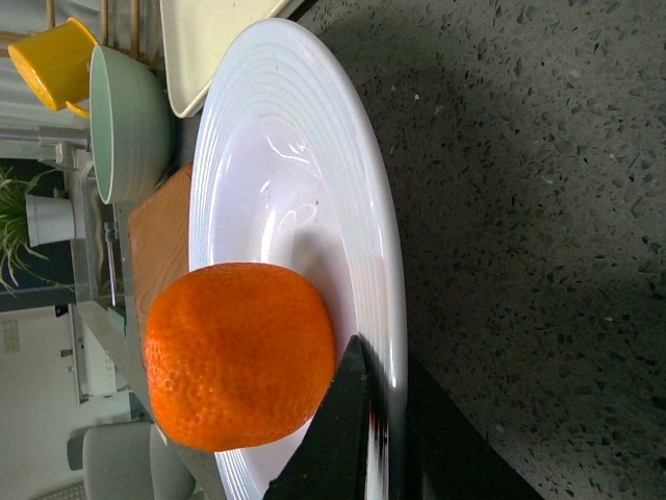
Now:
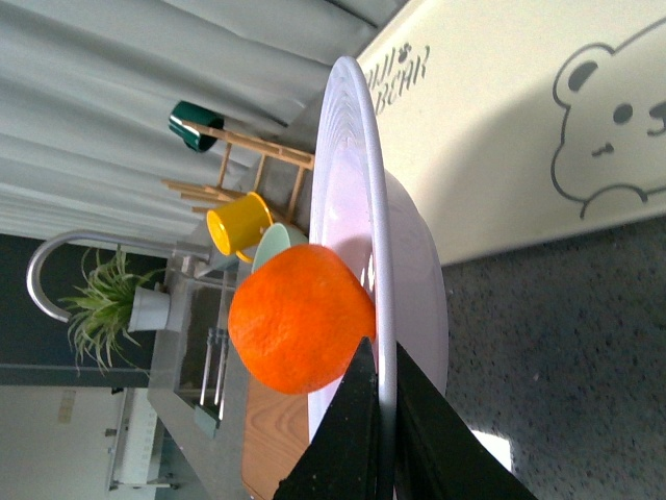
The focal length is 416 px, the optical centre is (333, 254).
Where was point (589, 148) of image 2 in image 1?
out of view
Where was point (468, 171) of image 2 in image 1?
out of view
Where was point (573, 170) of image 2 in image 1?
out of view
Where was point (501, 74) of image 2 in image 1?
out of view
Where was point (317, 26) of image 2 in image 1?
out of view
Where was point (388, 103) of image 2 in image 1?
out of view
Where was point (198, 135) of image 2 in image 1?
out of view
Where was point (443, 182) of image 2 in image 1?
out of view
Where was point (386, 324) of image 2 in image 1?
moved
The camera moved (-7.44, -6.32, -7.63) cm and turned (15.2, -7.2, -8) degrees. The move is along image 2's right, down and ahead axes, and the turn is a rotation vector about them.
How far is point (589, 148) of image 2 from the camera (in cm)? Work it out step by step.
In image 1: out of view, so can't triangulate
Estimated depth ~ 21.4 cm
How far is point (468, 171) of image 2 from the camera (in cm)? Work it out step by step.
In image 1: out of view, so can't triangulate
Estimated depth ~ 29.1 cm
